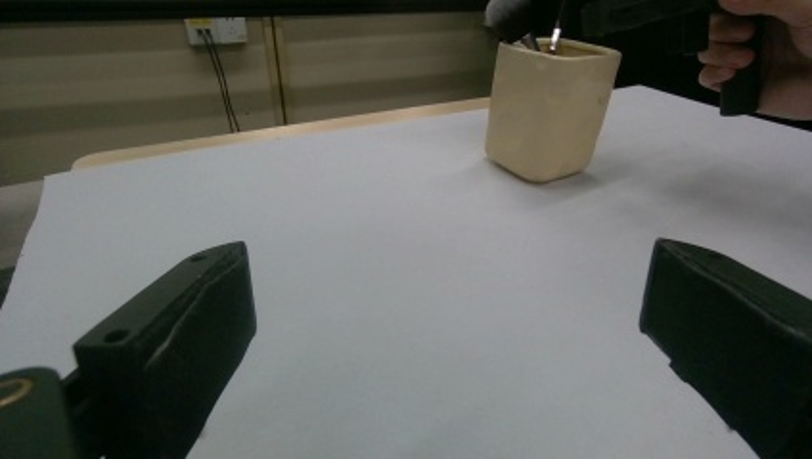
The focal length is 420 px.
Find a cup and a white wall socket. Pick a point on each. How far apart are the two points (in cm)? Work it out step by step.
Cup: pixel (550, 92), depth ≈ 31.9 cm
White wall socket: pixel (226, 29), depth ≈ 126.0 cm
Difference in the image plane ≈ 82.9 cm
Depth difference = 126.0 − 31.9 = 94.1 cm
Distance = √(difference in the image plane² + depth difference²) = √(82.9² + 94.1²) = 125.4 cm
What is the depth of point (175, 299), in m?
0.066
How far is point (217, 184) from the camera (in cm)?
34.5
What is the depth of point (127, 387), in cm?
5.6
